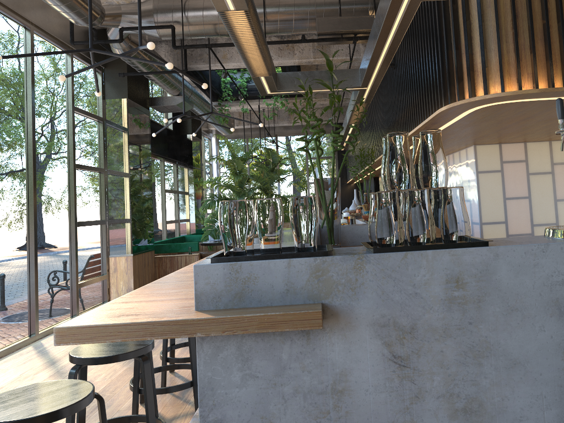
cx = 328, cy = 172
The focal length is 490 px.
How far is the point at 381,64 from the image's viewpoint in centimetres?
336

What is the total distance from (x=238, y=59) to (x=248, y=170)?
765cm

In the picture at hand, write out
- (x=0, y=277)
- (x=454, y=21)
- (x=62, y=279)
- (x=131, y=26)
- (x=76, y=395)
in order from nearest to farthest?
1. (x=76, y=395)
2. (x=454, y=21)
3. (x=0, y=277)
4. (x=131, y=26)
5. (x=62, y=279)

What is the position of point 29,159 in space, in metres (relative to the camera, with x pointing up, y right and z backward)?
(0.15, -3.55, -5.80)

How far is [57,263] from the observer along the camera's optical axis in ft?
20.7

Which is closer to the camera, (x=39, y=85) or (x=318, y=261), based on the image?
(x=318, y=261)

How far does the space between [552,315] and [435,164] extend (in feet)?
2.09

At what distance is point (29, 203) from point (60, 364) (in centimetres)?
207

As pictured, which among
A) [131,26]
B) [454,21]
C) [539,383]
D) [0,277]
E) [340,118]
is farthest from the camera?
[340,118]

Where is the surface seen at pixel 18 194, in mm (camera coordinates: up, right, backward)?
(-255, -3542, -5584)

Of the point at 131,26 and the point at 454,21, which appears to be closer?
the point at 454,21

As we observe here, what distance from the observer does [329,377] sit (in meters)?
1.61

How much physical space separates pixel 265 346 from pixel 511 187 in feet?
17.3

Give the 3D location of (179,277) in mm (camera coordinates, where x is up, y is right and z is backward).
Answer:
(-535, -757, -2491)

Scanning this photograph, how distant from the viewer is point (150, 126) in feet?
32.1

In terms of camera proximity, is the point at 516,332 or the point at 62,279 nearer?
the point at 516,332

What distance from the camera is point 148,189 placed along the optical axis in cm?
864

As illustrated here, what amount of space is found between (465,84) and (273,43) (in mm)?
2847

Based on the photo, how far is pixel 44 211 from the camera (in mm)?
6088

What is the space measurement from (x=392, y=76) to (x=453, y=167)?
6.44ft

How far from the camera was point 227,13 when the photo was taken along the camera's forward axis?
2.33 meters

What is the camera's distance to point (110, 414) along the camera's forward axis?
342 centimetres

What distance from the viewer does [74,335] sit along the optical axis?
149 cm
